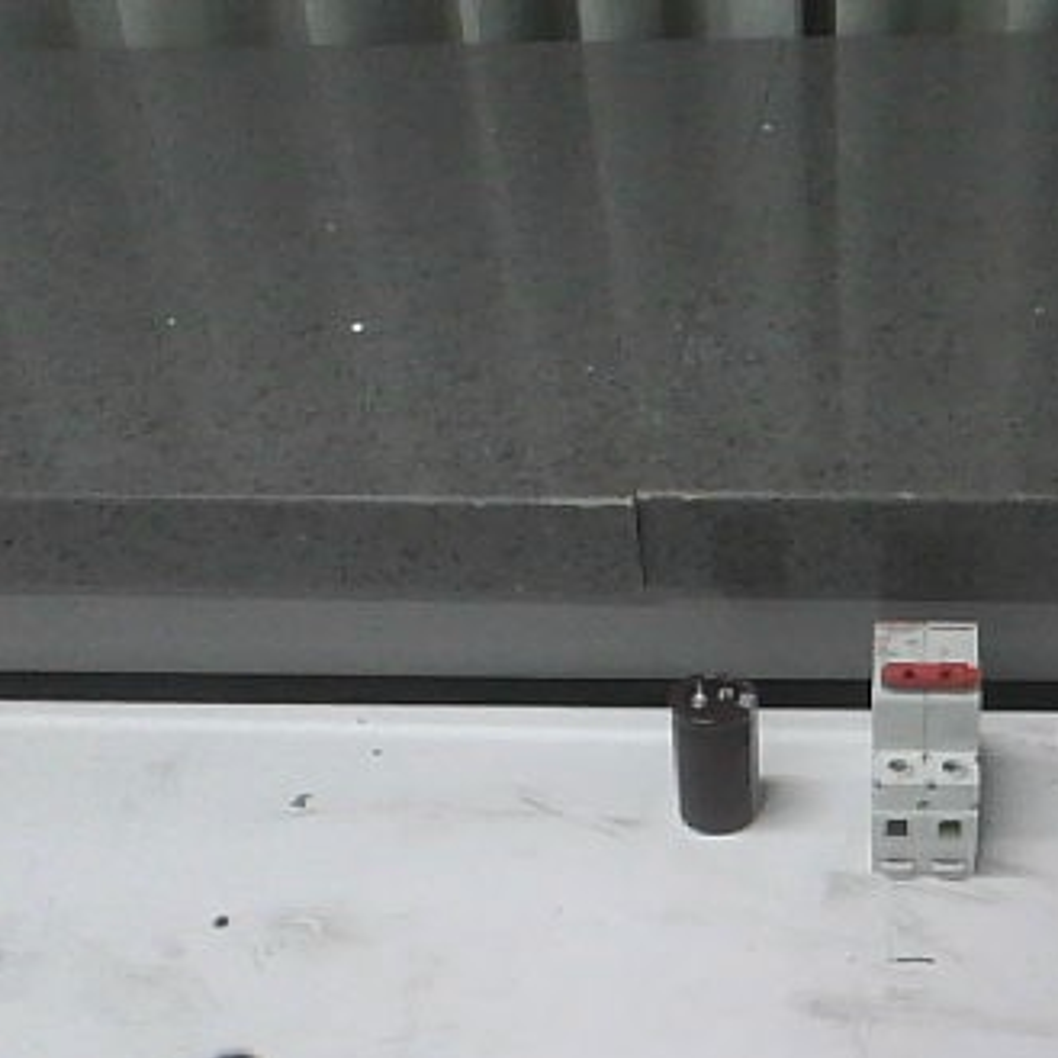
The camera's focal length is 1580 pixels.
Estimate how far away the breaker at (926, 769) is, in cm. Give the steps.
Actual size ≈ 8.6 cm
Edges: (926, 622), (926, 873)
Size in the image = 873 − 622 = 251 px
Distance from the camera = focal length × actual size ÷ size in the image = 1580 × 8.6 ÷ 251 = 54.1 cm
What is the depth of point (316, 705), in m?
0.638
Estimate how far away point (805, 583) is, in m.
0.581
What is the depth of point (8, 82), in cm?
99.7
